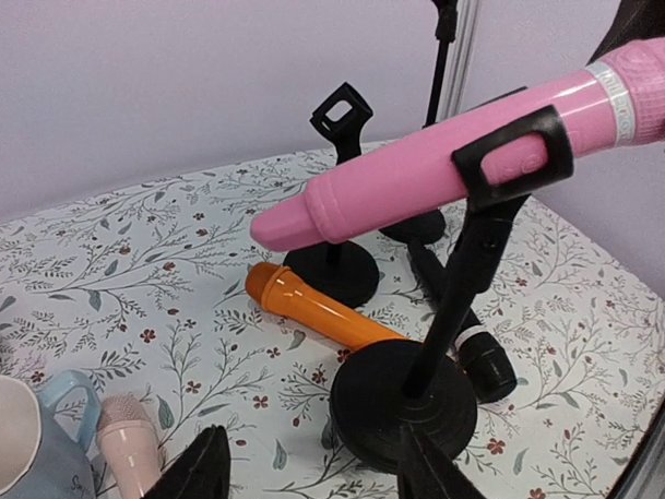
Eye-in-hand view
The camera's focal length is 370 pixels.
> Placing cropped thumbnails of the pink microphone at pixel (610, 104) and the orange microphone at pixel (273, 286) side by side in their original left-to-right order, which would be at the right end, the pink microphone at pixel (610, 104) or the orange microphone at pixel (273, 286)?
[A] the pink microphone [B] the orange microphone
[A] the pink microphone
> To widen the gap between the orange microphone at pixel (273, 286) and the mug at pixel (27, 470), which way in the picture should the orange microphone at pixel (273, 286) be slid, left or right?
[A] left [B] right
[B] right
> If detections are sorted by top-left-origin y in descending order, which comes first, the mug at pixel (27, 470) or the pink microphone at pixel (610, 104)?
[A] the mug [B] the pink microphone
[A] the mug
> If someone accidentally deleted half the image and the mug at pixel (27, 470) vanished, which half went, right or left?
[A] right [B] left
[B] left
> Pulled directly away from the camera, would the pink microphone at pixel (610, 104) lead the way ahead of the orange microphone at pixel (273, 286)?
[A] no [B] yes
[A] no
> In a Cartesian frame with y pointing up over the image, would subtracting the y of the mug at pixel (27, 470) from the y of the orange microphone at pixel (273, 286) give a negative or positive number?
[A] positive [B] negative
[A] positive
